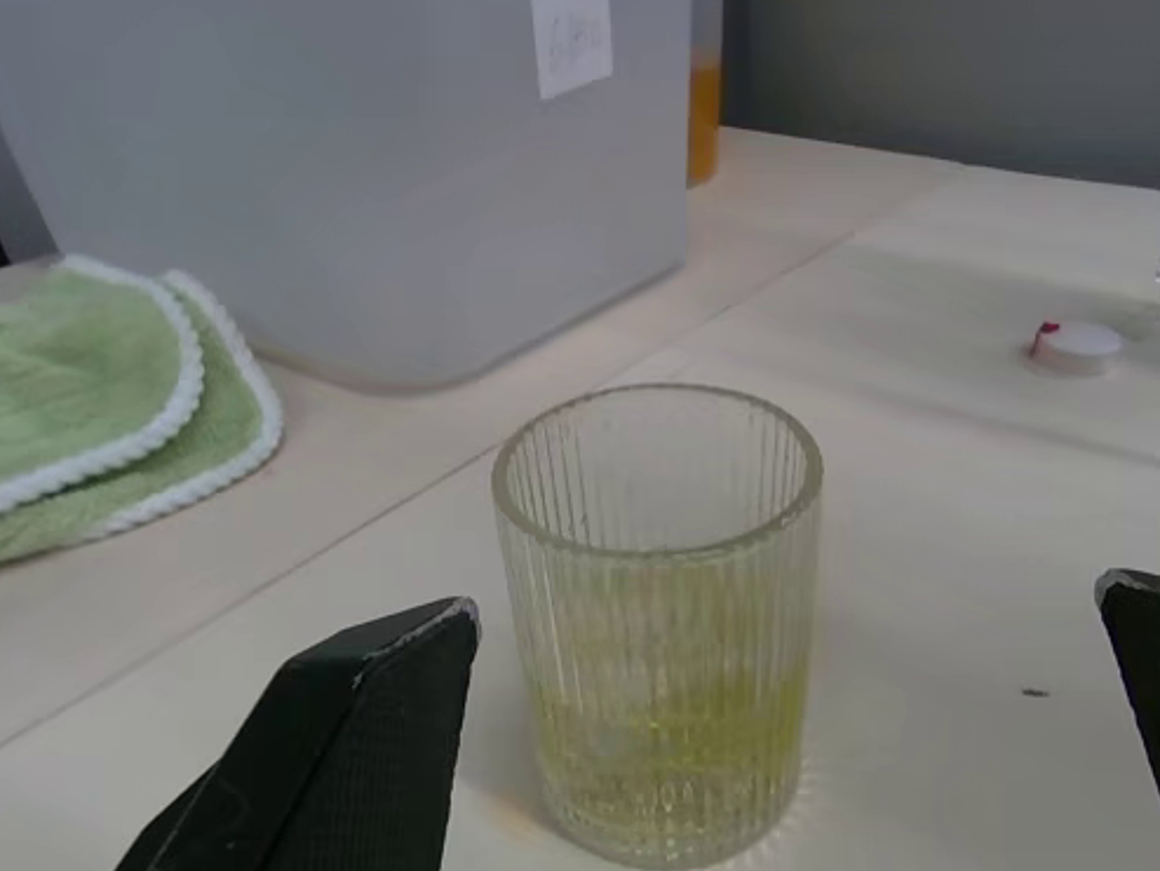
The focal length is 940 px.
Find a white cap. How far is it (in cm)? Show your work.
Pixel: (1071, 348)
Edges: (1032, 348), (1121, 348)
Span in the image = 1121 - 1032 = 89 px
Physical span: about 3.9 cm
Depth = focal length * physical span / span in the image = 940 * 3.9 / 89 = 41.2 cm
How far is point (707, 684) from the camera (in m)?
0.195
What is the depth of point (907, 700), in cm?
26.1
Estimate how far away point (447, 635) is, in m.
0.092
